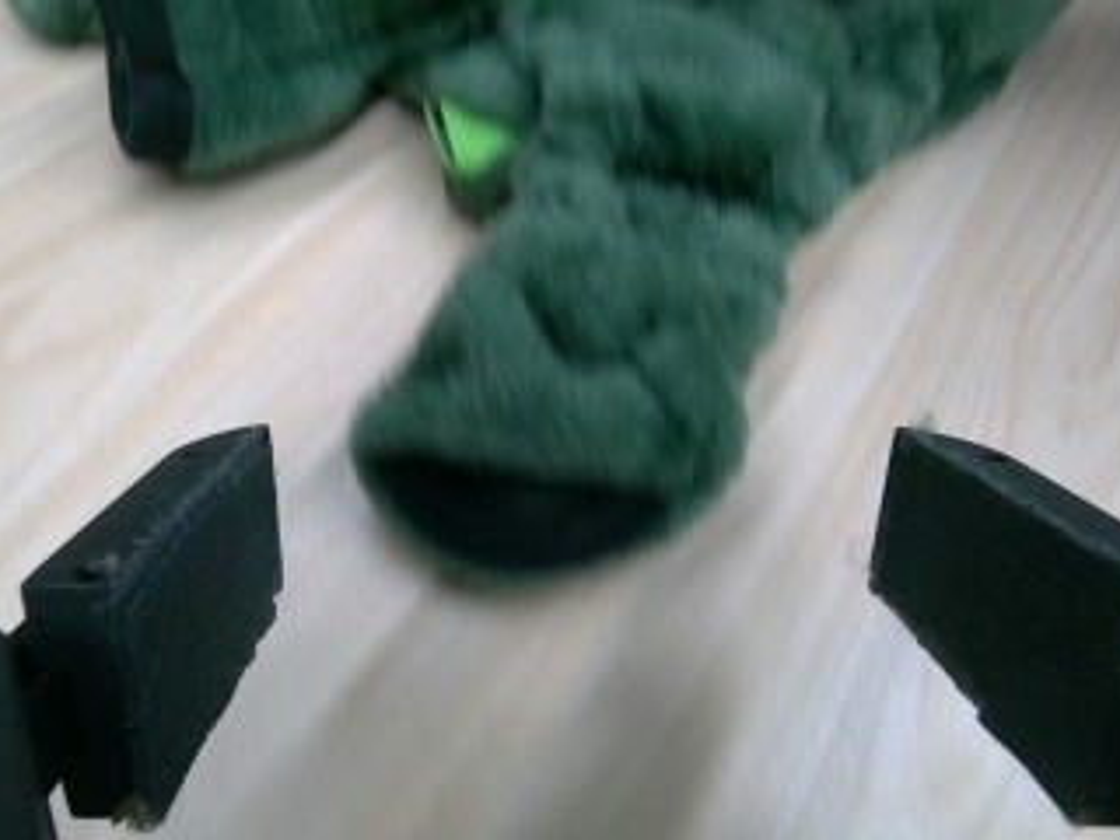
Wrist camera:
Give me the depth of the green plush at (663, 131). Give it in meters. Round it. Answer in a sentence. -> The green plush at (663, 131) appears at a camera distance of 0.15m.
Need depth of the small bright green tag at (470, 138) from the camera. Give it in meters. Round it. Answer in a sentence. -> The camera's distance to the small bright green tag at (470, 138) comes out to 0.16m.
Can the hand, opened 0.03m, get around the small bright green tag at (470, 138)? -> yes
